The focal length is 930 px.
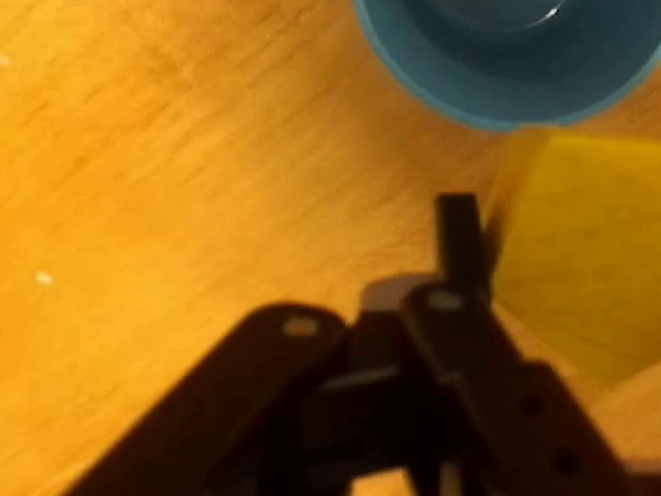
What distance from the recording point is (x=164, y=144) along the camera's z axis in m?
0.312

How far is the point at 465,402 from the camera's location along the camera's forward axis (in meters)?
0.096

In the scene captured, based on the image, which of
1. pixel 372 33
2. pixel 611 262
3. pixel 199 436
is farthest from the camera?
pixel 372 33

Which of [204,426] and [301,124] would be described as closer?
[204,426]

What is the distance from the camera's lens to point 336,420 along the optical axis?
117 mm

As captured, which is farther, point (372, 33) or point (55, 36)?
point (55, 36)

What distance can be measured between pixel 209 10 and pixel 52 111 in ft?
0.205

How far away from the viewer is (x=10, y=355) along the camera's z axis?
342 mm

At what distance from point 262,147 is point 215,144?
0.015m

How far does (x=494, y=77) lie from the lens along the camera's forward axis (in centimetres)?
24.5

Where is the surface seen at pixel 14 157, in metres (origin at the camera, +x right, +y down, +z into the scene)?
(-0.103, -0.030, 0.321)

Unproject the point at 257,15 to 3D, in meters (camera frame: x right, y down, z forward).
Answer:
(-0.023, -0.073, 0.295)

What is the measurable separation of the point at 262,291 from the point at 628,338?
0.192 m

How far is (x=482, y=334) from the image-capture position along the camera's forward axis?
0.115 metres

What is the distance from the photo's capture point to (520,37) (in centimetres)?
27.9

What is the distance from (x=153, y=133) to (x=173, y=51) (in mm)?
28

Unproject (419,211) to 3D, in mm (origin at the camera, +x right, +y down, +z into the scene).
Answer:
(29, -12, 304)

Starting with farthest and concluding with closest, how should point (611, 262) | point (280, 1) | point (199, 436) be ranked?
point (280, 1) > point (611, 262) > point (199, 436)

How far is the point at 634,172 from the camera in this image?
0.140 m

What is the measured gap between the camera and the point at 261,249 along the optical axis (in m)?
0.317

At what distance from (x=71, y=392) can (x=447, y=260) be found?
23.4 cm

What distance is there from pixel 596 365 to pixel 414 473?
3.7cm

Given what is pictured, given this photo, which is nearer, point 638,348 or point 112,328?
point 638,348
